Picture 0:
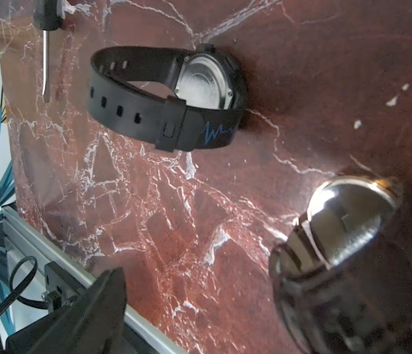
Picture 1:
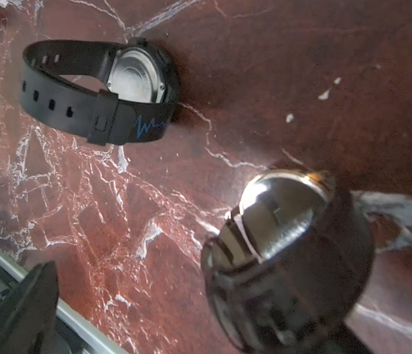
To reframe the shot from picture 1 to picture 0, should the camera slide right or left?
left
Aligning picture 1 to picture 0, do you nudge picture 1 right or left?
right
